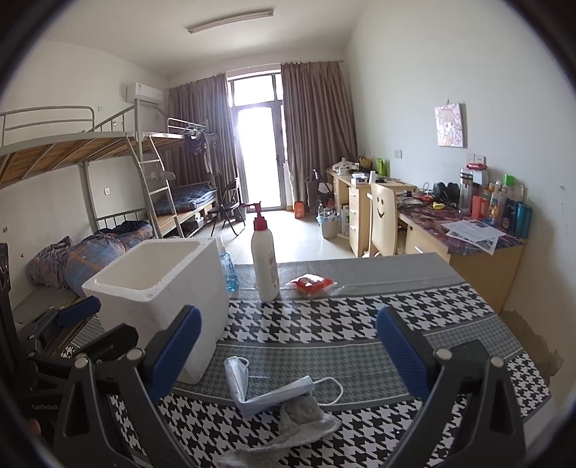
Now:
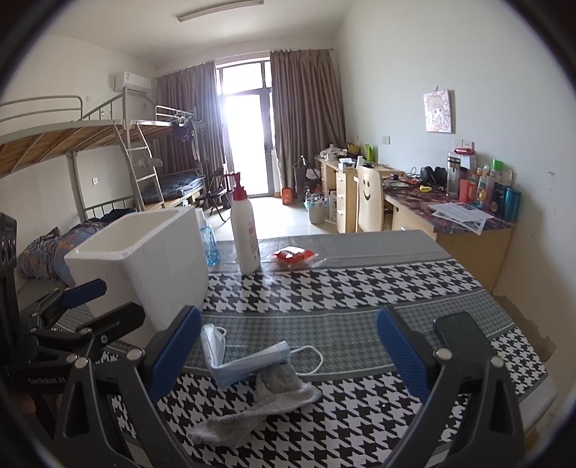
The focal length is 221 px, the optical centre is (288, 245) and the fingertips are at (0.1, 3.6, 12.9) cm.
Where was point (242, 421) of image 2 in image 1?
[272, 452]
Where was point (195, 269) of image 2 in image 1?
[217, 301]
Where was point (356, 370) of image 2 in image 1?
[374, 399]
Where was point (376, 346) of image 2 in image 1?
[393, 376]
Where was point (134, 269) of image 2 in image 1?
[160, 310]
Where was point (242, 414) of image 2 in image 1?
[272, 447]
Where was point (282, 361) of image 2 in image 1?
[304, 394]
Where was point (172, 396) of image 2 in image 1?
[197, 424]
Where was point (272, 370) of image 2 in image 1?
[295, 401]
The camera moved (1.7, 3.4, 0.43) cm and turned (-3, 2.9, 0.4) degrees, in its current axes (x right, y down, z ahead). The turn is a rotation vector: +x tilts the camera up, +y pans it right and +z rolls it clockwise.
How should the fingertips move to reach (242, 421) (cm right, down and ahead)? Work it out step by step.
Same point in image 1: (272, 452)
Lens distortion: too large to triangulate
Depth ~ 13.0 cm
Right of the camera ~ -3.7 cm
Down from the camera ~ 13.8 cm
Offset = (right, down, depth) - fingertips = (-3.7, 13.8, 13.0) - (0.1, 3.6, 12.9) = (-3.8, 10.2, 0.1) cm
Between the fingers? no
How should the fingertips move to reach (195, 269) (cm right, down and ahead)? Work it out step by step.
Same point in image 1: (217, 301)
Lens distortion: too large to triangulate
Depth ~ 32.7 cm
Right of the camera ~ -14.8 cm
Down from the camera ~ 3.8 cm
Offset = (right, down, depth) - fingertips = (-14.8, 3.8, 32.7) - (0.1, 3.6, 12.9) = (-14.9, 0.2, 19.8) cm
Between the fingers? no
